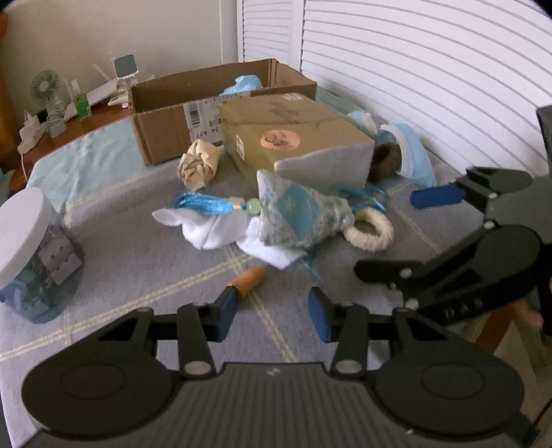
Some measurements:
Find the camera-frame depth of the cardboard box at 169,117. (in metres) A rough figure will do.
I'd say 0.23 m.
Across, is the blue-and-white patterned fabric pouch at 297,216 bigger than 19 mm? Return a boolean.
True
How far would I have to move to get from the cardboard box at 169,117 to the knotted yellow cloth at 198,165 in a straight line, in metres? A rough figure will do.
Around 0.07 m.
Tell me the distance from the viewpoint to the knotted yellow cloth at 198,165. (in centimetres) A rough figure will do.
Its depth is about 23 cm.
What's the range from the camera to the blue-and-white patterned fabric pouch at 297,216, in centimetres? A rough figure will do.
Around 17 cm.
